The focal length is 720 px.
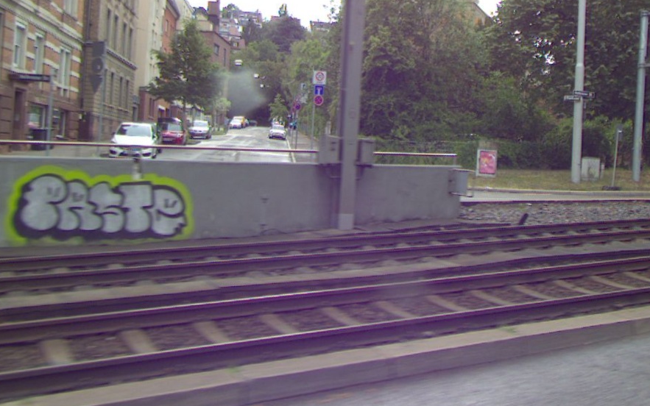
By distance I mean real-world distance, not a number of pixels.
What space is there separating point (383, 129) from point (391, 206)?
23606 mm

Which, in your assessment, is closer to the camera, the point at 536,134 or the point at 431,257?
the point at 431,257

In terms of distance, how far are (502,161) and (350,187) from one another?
2313 cm

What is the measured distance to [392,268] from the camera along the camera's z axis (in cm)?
866

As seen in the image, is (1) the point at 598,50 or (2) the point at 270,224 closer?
(2) the point at 270,224

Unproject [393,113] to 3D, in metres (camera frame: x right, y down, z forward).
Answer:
(3.41, -4.27, 35.62)

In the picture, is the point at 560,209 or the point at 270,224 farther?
the point at 560,209

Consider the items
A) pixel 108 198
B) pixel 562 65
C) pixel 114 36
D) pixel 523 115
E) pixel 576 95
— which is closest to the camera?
pixel 108 198

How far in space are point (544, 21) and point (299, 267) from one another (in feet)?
87.5

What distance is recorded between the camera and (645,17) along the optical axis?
106ft

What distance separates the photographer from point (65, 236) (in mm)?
11027

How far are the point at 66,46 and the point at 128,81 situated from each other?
575 inches

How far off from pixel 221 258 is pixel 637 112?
98.9ft

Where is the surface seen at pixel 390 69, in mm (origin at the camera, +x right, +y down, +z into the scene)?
(3342, -6519, 36285)

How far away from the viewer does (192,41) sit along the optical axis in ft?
163

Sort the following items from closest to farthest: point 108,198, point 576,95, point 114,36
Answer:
point 108,198 → point 576,95 → point 114,36

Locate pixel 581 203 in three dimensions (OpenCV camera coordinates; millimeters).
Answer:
(5878, 7, 16470)

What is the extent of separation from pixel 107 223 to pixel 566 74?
85.4 feet

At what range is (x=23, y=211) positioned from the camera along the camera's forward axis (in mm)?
10743

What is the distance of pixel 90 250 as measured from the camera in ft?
31.2

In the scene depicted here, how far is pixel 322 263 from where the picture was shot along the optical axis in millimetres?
9097

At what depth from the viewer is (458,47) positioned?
35883mm

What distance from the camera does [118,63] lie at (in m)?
47.7
